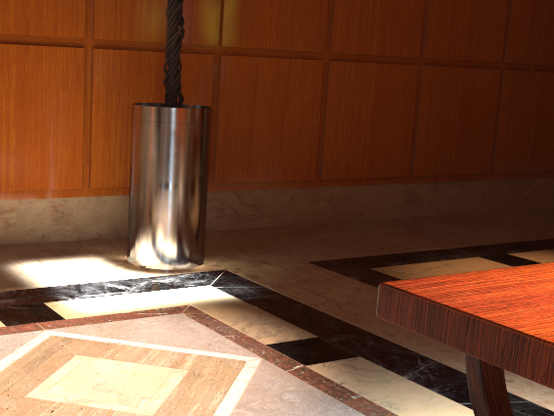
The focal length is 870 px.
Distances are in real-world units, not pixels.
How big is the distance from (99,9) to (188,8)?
0.54m

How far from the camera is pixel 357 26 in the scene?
219 inches

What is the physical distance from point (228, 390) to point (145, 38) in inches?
101

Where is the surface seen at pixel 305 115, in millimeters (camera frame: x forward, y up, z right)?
(5440, 572, 176)

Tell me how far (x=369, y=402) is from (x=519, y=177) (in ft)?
14.4

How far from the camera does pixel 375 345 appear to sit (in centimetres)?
327

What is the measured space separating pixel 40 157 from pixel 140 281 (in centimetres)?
102

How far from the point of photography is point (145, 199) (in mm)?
4154

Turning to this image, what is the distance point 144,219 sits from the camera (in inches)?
164

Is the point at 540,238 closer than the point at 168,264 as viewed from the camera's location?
No

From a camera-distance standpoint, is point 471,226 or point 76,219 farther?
point 471,226

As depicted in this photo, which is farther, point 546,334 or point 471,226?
point 471,226

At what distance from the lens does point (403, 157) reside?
598 cm

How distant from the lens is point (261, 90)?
5.22 meters

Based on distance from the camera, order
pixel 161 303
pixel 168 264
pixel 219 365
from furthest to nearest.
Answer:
pixel 168 264
pixel 161 303
pixel 219 365

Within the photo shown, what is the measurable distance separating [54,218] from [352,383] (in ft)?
7.67

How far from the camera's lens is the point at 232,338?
3225mm

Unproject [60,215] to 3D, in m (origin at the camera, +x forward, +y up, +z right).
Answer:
(4.63, -0.04, -1.18)

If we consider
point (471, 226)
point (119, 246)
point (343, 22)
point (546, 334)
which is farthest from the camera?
point (471, 226)

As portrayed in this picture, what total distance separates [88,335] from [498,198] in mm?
4268

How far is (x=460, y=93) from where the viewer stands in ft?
20.3

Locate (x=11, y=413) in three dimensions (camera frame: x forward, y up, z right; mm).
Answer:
(2401, -585, -754)

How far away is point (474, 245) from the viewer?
5.31 meters
